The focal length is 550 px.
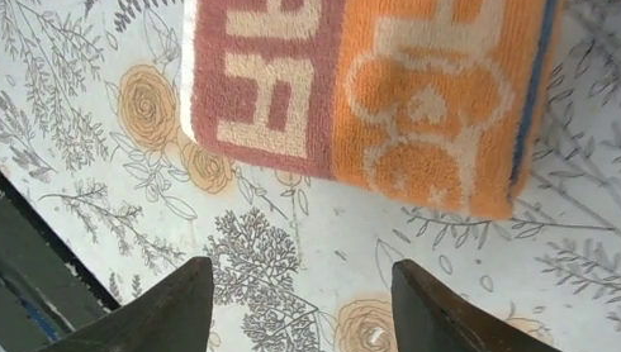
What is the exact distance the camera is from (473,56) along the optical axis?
16.2cm

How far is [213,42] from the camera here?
0.695ft

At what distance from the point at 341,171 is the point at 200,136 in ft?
0.222

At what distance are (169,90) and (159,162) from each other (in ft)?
0.118

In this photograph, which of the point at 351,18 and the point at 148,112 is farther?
the point at 148,112

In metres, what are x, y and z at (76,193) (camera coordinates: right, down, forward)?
(-0.129, 0.010, 0.300)

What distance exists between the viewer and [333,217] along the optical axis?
0.218m

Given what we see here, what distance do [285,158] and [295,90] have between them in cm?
2.6

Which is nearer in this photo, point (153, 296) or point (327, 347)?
point (153, 296)

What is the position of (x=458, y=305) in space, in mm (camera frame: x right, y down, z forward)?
(29, 25, 106)

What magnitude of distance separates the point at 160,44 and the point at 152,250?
0.103 m

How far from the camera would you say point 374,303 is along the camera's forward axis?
217 millimetres

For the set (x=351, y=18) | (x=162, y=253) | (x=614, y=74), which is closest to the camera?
(x=614, y=74)

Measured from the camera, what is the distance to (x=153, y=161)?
0.861ft

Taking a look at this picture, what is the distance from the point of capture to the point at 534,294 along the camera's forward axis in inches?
7.22

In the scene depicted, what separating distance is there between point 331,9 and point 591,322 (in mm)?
132

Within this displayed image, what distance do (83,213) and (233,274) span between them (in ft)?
0.347

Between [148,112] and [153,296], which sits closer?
[153,296]

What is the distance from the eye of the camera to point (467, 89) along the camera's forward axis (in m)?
0.165

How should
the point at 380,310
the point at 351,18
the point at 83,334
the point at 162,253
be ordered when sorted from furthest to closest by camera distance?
the point at 162,253, the point at 380,310, the point at 351,18, the point at 83,334

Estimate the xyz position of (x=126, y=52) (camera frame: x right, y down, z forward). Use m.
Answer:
(-0.085, -0.057, 0.256)

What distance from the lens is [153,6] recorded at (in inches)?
9.48

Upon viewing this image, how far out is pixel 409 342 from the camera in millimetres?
119
